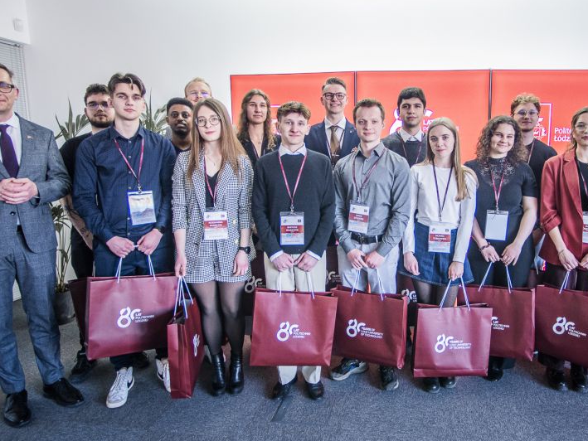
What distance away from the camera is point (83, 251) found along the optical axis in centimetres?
304

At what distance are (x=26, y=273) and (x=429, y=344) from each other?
7.28ft

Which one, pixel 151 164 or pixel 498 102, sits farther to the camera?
pixel 498 102

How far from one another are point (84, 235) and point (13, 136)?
73cm

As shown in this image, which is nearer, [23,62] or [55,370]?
[55,370]

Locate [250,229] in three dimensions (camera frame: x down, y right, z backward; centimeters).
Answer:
(5, -23, -241)

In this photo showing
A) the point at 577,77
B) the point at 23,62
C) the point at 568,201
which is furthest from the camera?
the point at 23,62

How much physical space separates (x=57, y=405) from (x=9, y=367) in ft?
1.16

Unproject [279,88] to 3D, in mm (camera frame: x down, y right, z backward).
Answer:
(-1269, -120, -3985)

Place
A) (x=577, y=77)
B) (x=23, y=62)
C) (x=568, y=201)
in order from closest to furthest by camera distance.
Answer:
(x=568, y=201)
(x=577, y=77)
(x=23, y=62)

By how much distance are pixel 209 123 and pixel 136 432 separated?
1.70 metres

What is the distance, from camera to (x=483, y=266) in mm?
2390

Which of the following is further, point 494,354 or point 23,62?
point 23,62

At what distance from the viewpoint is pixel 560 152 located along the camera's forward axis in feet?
11.6

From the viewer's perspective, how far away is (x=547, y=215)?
7.52ft

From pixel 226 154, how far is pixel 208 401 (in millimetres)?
1458

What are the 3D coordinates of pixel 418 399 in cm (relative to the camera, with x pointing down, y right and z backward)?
(107, 74, -234)

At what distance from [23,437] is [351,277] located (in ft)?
6.25

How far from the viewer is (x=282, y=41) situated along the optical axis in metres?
4.07

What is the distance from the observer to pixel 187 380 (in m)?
2.25

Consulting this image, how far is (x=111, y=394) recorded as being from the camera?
2584 mm

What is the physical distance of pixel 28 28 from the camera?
183 inches

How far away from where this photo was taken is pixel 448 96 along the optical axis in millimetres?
3646
